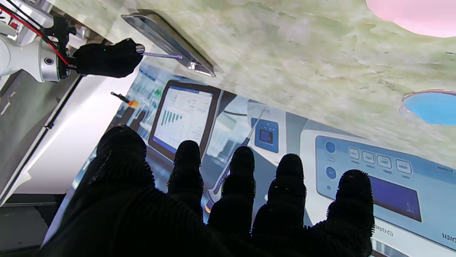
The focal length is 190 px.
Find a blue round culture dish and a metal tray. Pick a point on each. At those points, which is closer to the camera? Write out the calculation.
Blue round culture dish: at (431, 107), depth ≈ 21.1 cm
Metal tray: at (167, 39), depth ≈ 38.0 cm
Comparison: 21.1 < 38.0
Closer: blue round culture dish
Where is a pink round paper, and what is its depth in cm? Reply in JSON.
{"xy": [413, 15], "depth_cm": 12.8}
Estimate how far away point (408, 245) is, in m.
0.409
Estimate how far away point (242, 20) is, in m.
0.230
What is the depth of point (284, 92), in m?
0.372
